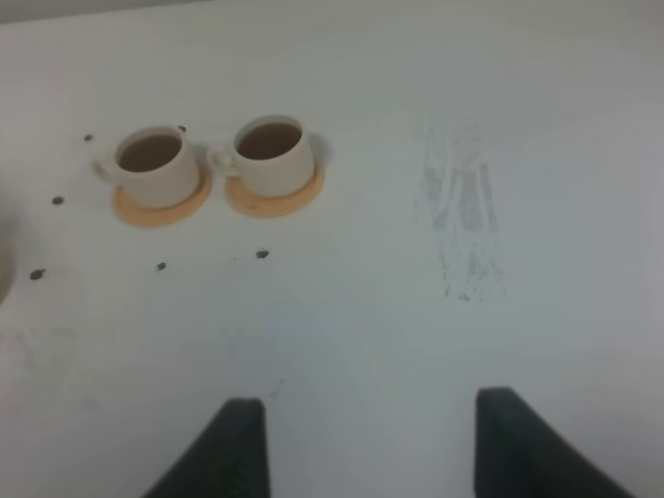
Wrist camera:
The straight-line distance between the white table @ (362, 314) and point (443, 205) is 0.106 meters.
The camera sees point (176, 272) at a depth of 0.479 meters.
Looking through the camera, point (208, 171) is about 0.541 meters away.
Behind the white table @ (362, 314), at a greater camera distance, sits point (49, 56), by 0.255 meters.
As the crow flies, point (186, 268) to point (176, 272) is 0.008 meters.
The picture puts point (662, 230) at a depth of 0.442 meters.
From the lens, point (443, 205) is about 0.485 meters away.
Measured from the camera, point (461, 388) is 0.391 meters away.
